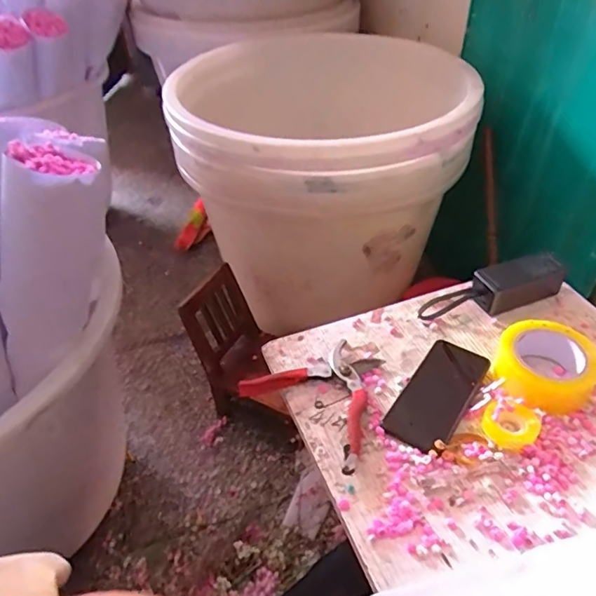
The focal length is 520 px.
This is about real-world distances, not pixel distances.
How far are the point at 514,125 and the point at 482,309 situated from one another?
28.97 inches

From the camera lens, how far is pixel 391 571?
0.498 metres

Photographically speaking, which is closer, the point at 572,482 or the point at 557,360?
the point at 572,482

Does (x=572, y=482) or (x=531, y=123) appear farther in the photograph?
(x=531, y=123)

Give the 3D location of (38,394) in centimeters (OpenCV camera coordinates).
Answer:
(-34.1, 12.7, 68.4)

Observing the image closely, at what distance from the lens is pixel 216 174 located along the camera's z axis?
3.667 feet

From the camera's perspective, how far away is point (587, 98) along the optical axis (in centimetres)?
107.9

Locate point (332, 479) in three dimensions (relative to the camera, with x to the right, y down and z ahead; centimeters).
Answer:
(3.7, 19.9, 57.0)

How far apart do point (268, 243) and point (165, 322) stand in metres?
0.576

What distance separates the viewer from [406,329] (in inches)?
29.22

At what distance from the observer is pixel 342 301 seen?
4.257 ft

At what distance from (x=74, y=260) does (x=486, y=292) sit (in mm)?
597

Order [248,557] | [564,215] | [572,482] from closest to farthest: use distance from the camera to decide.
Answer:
1. [572,482]
2. [248,557]
3. [564,215]

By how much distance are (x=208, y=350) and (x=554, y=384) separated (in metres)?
0.808

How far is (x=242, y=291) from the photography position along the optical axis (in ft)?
4.461

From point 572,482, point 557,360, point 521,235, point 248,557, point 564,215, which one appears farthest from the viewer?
point 521,235

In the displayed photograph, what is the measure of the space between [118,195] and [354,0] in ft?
4.315

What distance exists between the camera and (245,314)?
4.670 feet

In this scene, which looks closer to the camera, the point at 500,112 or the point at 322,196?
the point at 322,196

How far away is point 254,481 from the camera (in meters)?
1.243

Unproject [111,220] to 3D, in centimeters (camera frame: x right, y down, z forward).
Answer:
(-76.7, -31.8, 213.7)

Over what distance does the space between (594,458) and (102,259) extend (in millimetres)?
698

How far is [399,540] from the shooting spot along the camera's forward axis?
0.515 m
